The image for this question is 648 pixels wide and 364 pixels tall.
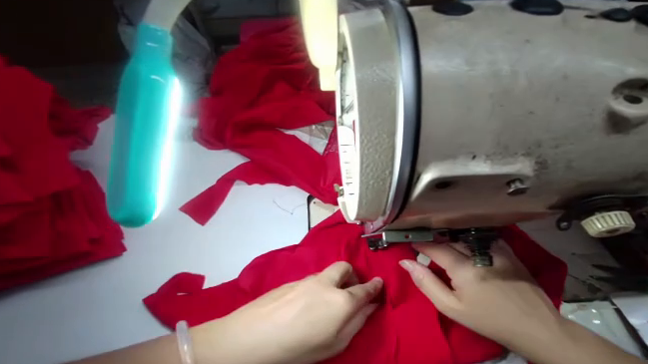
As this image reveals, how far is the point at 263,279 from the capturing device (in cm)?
27.1

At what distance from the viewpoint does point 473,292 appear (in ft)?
0.674

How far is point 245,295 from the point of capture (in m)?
0.256

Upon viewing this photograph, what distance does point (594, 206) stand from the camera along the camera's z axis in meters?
0.121

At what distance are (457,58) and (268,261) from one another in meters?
0.256

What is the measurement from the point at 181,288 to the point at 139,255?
0.081 m

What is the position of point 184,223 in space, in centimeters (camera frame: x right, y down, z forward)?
(-15.5, 6.1, 34.5)

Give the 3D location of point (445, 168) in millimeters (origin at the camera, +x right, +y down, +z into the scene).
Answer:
(41, -6, 108)

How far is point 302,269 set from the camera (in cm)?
28.3

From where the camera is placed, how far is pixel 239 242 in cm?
32.1

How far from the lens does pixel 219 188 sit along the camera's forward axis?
1.243 feet

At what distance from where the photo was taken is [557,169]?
4.39 inches

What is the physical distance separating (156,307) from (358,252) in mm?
196

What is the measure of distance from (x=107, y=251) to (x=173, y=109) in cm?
29.3

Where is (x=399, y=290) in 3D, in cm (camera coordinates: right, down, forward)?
(6.9, 12.9, 25.9)

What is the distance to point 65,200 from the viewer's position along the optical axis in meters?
0.289
